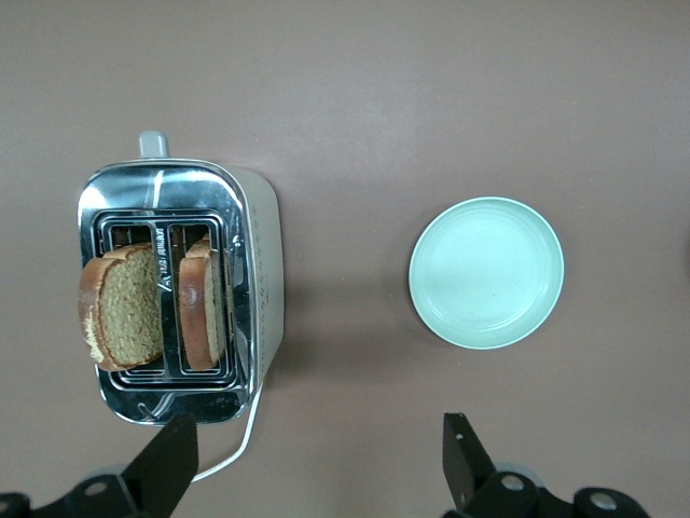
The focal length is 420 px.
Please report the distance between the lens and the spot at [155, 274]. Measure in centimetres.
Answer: Close to 36.8 cm.
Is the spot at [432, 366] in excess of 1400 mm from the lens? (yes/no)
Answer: no
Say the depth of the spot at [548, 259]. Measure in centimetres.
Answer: The camera is 53.9 cm from the spot at [548, 259].
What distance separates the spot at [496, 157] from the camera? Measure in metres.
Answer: Somewhere near 0.529 m.
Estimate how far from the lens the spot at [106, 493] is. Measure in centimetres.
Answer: Approximately 10.1 cm.
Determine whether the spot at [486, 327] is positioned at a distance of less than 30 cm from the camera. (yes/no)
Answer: no
